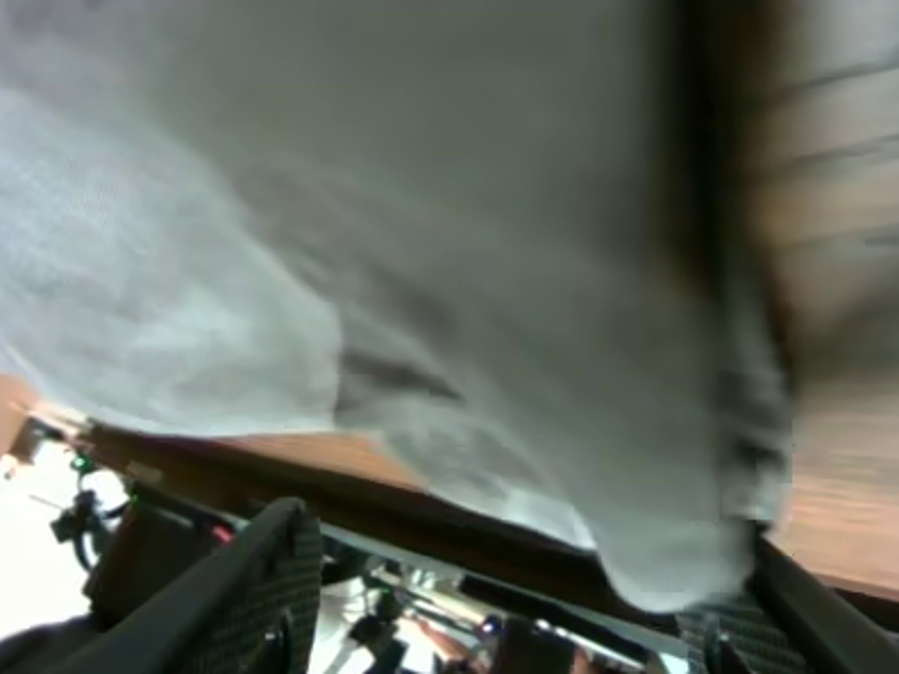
Prompt: How far should the hand move laterally to line up with the grey cloth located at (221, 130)? [centimeters]
Response: left: 2.7

Prompt: Tell me the distance from the viewpoint to the grey cloth. [centimeters]
Response: 7.3

Prompt: Figure out if the end effector must move up or down in its own image frame to point at the grey cloth.
Response: up

